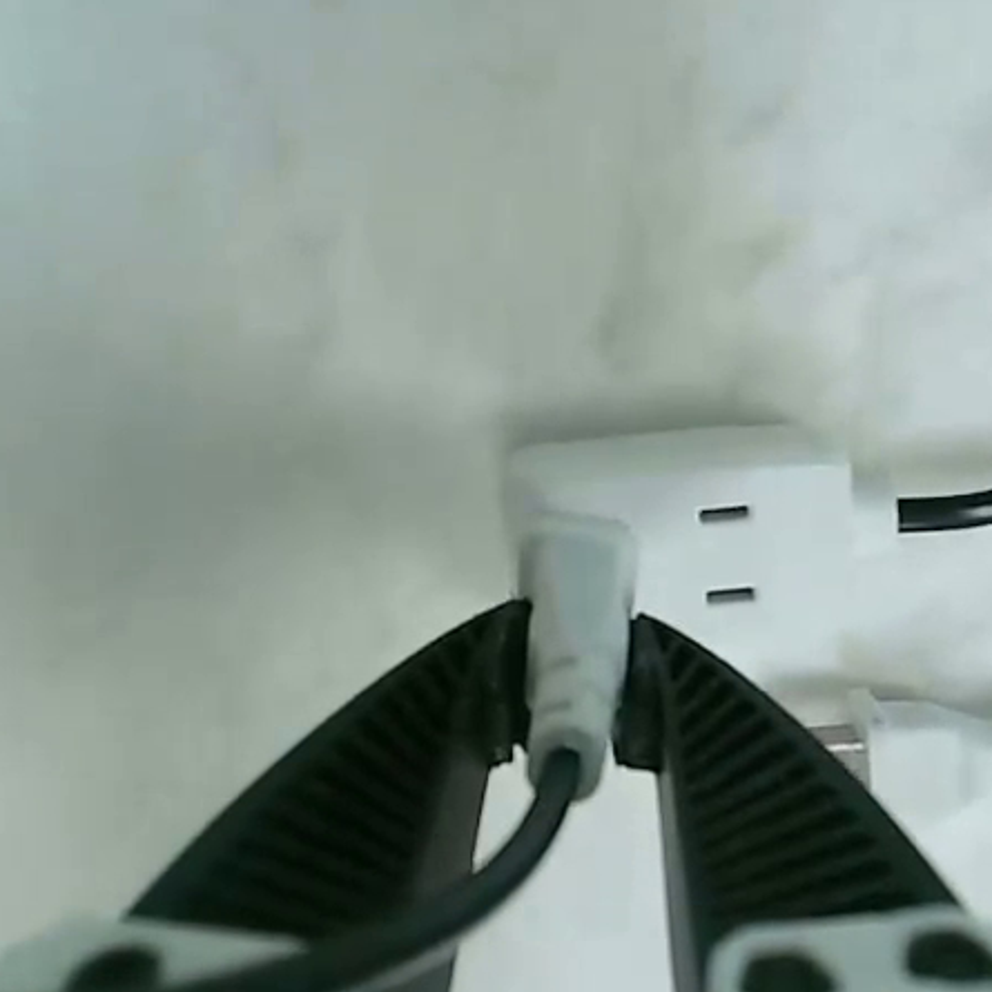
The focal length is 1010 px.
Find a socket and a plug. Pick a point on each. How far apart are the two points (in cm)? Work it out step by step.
Socket: at (712, 498), depth ≈ 14.5 cm
Plug: at (569, 587), depth ≈ 12.8 cm
Difference across the image ≈ 2.3 cm
Depth difference = 14.5 - 12.8 = 1.7 cm
Distance = √(difference across the image² + depth difference²) = √(2.3² + 1.7²) = 2.9 cm
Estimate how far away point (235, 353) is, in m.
0.148
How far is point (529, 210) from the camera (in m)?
0.144
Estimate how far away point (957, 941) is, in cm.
7.7
